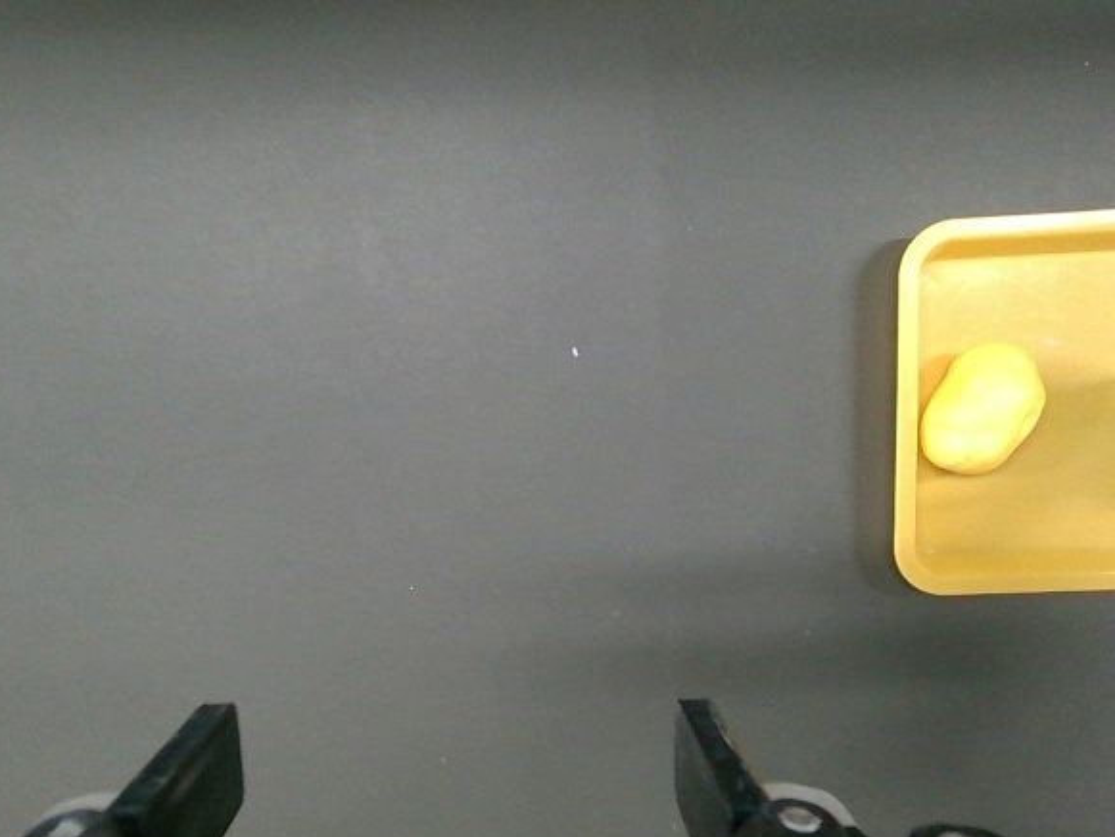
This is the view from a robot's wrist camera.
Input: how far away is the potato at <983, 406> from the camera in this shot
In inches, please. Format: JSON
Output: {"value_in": 19.7}
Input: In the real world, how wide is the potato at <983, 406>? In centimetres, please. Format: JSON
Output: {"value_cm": 6.7}
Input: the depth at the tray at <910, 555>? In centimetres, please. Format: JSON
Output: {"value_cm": 53.3}
